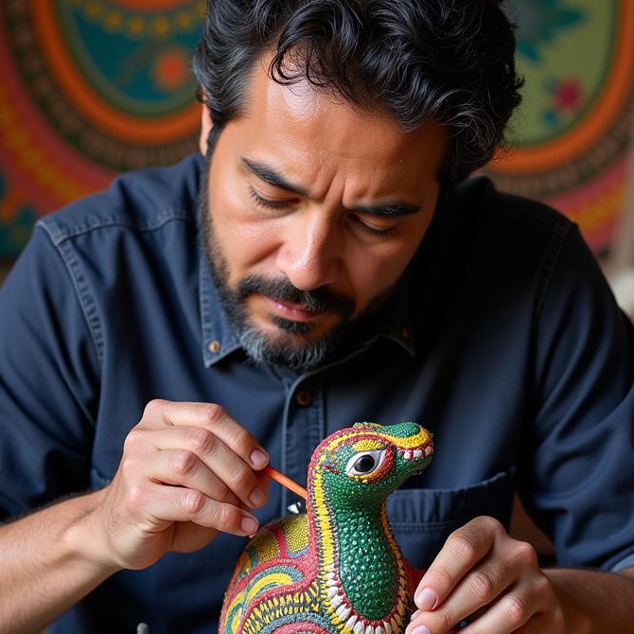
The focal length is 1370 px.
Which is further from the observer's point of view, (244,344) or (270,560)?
(244,344)

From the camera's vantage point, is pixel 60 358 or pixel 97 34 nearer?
pixel 60 358

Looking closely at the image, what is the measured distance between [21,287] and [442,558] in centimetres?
64

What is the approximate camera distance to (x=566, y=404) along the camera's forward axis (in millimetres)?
1547

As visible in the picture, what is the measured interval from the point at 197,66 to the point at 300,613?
1.96 feet

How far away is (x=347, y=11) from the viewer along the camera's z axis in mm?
1295

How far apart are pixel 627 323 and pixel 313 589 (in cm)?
68

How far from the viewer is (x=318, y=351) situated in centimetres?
142

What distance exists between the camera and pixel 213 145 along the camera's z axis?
145 cm

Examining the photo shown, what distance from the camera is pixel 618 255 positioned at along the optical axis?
3.96m

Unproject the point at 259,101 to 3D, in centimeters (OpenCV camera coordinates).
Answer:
(-6, -21, 133)

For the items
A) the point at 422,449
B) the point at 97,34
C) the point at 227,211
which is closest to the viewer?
the point at 422,449

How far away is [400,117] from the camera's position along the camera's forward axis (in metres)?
1.29

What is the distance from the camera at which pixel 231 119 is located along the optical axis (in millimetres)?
1378

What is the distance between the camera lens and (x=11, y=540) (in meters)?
1.33

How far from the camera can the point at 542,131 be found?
4036 millimetres

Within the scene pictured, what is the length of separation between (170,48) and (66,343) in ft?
8.80

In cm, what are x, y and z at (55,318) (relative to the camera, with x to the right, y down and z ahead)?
(-29, 0, 153)

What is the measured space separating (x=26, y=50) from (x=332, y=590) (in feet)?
10.4

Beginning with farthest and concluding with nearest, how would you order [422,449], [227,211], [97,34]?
1. [97,34]
2. [227,211]
3. [422,449]

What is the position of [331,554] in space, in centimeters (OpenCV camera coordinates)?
(1, 20, 115)

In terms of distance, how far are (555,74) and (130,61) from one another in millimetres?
1246

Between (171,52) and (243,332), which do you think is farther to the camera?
(171,52)
